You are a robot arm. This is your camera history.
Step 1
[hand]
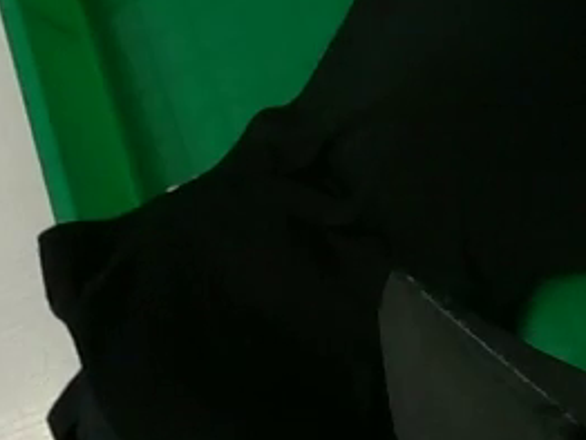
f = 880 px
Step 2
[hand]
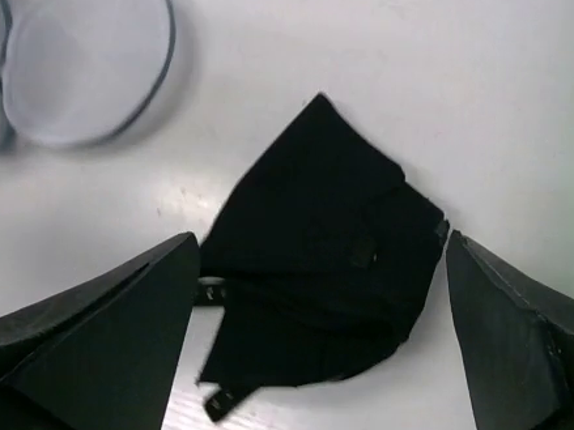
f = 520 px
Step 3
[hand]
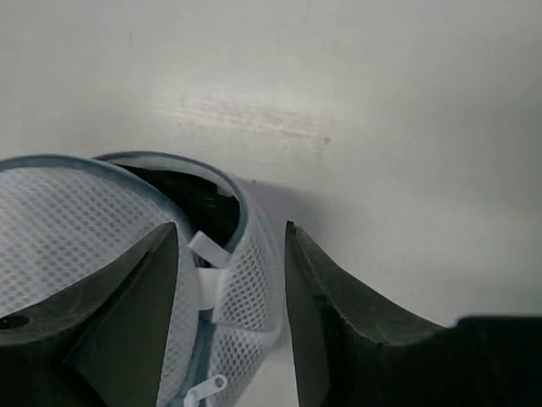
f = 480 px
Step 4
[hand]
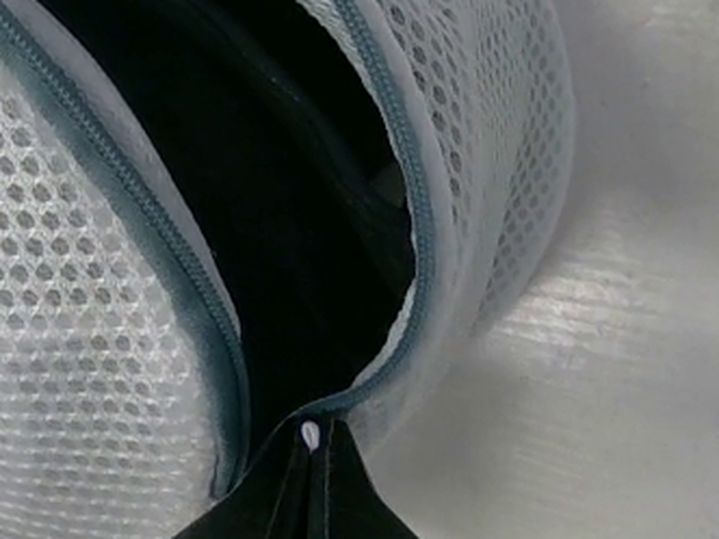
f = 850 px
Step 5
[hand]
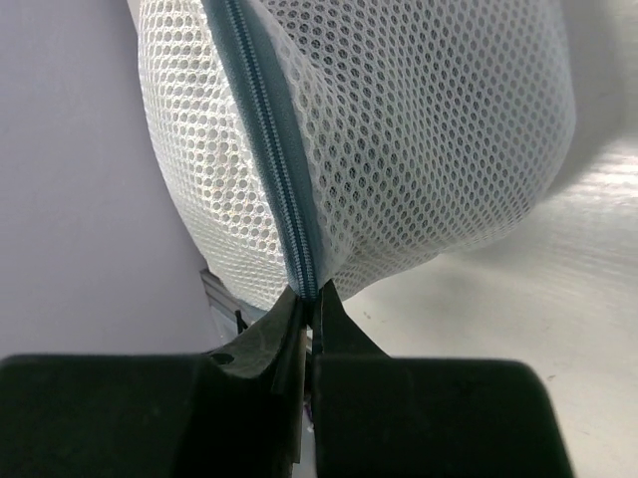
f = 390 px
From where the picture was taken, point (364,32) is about 11.5cm away.
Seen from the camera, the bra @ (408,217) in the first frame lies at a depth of 34.8cm.
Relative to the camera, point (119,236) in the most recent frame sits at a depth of 61.1cm.
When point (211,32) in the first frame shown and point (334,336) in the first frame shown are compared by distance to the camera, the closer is point (334,336) in the first frame shown.
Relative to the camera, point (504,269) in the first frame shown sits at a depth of 33.8cm.
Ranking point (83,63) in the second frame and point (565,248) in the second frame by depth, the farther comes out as point (83,63) in the second frame.
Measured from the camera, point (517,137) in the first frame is 32.0cm away.
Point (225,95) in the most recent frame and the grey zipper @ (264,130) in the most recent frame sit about 2.9cm from each other.
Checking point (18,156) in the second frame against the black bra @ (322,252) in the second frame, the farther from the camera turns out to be point (18,156) in the second frame.
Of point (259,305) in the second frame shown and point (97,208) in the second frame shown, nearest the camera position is point (259,305) in the second frame shown.
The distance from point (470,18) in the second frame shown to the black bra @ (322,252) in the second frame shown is 23.8cm.
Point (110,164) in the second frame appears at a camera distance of 42.8cm.
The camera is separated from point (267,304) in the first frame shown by 36.6cm.
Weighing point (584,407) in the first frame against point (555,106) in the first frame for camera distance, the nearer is point (584,407) in the first frame.
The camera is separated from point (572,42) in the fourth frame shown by 23.2cm.
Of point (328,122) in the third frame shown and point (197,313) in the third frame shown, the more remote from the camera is point (328,122) in the third frame shown.
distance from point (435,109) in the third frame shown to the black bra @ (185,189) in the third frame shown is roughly 18.5cm
